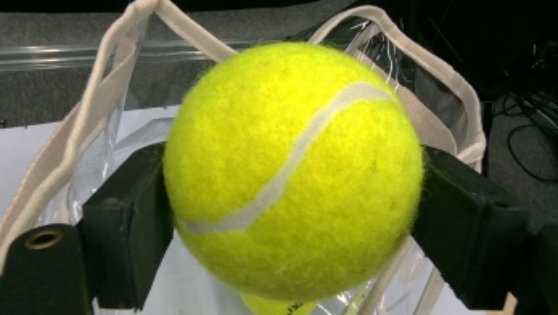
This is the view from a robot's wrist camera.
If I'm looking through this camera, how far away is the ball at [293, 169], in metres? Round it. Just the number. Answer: 0.07
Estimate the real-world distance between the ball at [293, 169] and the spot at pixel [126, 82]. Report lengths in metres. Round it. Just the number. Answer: 0.15
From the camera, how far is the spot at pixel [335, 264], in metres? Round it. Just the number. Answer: 0.07
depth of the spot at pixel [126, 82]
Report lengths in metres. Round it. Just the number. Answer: 0.19
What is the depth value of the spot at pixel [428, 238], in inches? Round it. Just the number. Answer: 4
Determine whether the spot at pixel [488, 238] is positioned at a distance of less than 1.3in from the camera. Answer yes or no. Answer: no
